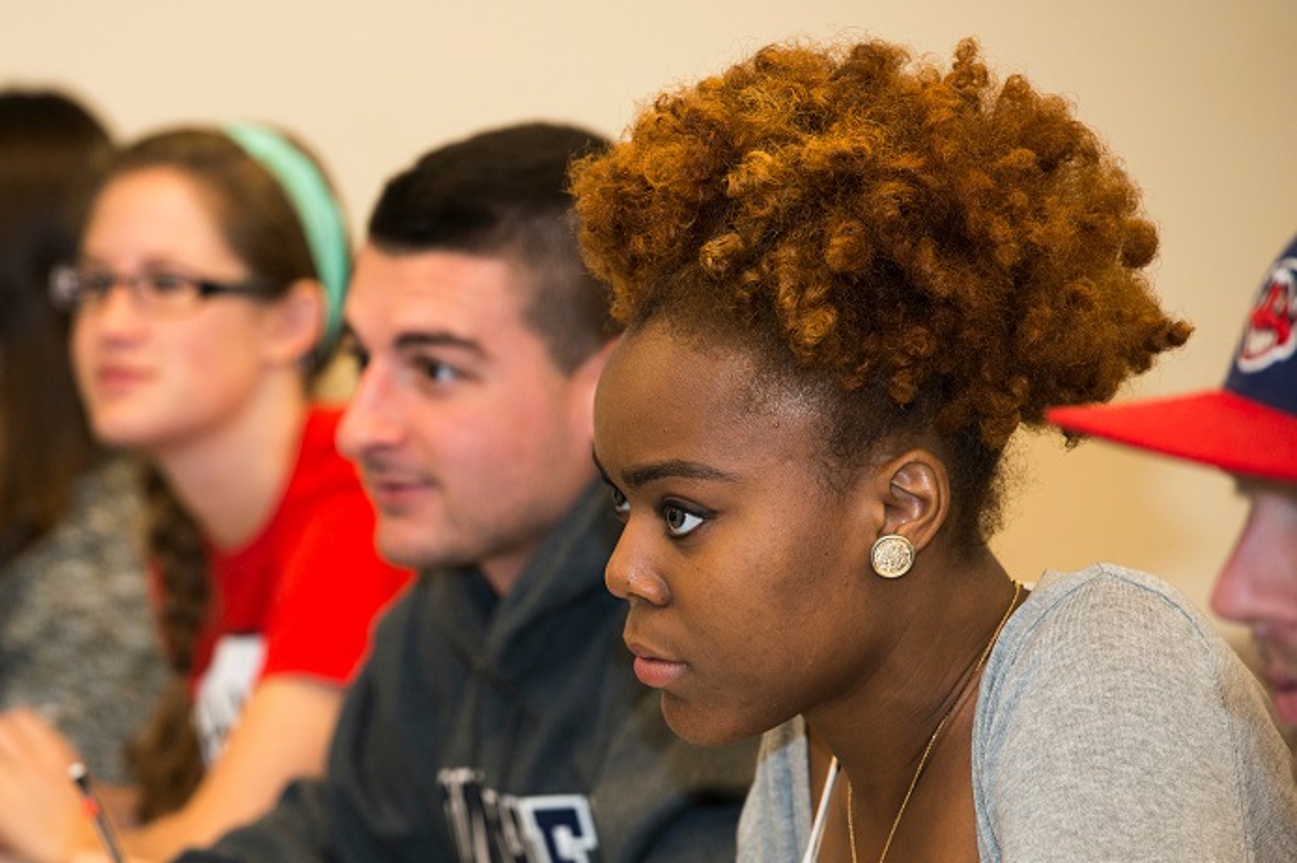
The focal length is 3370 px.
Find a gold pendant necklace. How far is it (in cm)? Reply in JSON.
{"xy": [851, 798], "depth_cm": 166.6}
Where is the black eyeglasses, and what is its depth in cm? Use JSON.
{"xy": [144, 290], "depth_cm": 249.7}
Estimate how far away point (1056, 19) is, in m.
2.018
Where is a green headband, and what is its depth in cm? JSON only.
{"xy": [307, 210], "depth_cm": 250.6}
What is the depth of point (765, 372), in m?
1.547
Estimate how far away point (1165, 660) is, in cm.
150.0
